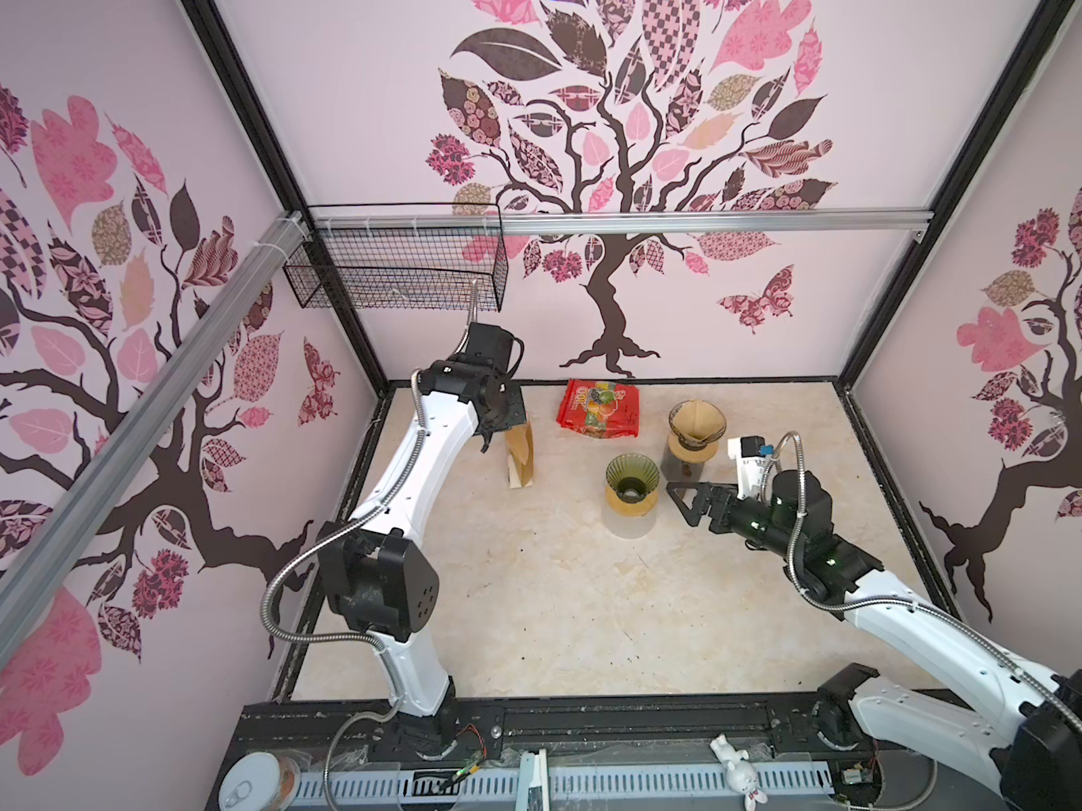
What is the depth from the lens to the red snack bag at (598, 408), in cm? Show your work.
Physical span ≈ 18.6 cm
Edge pixels: (558, 408), (638, 408)
Apparent span = 638 - 558 = 80 px
Focal length ≈ 490 px
Depth = focal length × physical span / apparent span = 490 × 18.6 / 80 = 113.9 cm
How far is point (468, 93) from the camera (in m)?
0.787
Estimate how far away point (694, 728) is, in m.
0.769
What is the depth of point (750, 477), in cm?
71.2
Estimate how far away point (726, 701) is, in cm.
78.8
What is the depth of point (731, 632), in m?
0.851
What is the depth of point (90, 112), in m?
0.547
